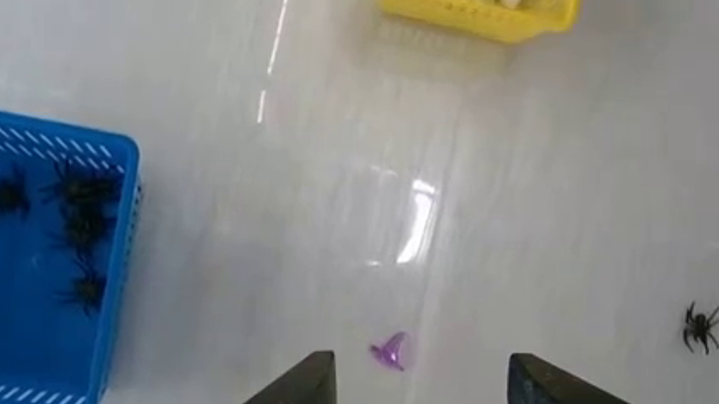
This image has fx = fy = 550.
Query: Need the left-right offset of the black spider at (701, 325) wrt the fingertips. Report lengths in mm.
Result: Compared with the fingertips, the black spider at (701, 325) sits off to the side by 205mm right.
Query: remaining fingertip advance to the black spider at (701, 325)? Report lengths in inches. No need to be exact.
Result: Moving straight along its axis, the tool tip reaches the level of the black spider at (701, 325) after 9in.
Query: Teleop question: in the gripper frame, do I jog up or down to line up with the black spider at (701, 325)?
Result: For pointing at the black spider at (701, 325), the required vertical shift in gripper coordinates is down.
